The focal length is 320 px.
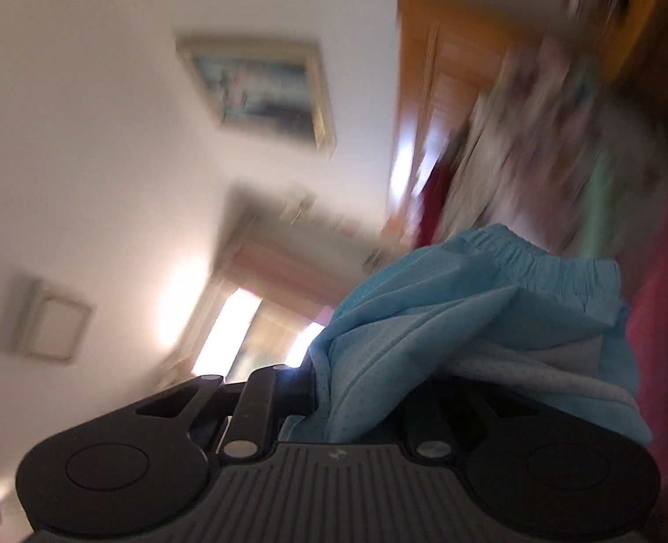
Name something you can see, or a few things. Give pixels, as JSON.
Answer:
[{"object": "elastic waistband", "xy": [554, 261]}]

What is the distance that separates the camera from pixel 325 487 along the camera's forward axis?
4.8 cm

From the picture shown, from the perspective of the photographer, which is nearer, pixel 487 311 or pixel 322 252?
pixel 487 311

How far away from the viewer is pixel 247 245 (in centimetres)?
329.9

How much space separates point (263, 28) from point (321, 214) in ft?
5.32

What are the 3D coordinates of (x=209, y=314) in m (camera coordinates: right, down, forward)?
(-1.261, 0.428, 3.167)

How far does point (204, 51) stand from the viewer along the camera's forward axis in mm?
1370

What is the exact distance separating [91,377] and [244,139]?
2080mm

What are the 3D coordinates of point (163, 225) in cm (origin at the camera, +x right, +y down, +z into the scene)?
(-128.7, -35.0, 224.7)

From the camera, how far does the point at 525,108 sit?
0.48m

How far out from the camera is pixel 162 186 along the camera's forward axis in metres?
2.08

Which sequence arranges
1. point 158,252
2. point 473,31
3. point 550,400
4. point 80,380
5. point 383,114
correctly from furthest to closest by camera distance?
1. point 158,252
2. point 80,380
3. point 383,114
4. point 473,31
5. point 550,400

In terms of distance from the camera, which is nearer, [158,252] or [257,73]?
[257,73]

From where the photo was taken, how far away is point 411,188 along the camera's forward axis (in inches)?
62.50

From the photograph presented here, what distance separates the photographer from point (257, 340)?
3595 millimetres

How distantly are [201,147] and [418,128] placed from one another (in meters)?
1.84

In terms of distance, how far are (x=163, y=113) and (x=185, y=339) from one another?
7.182 feet

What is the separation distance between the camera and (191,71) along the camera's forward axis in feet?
5.10
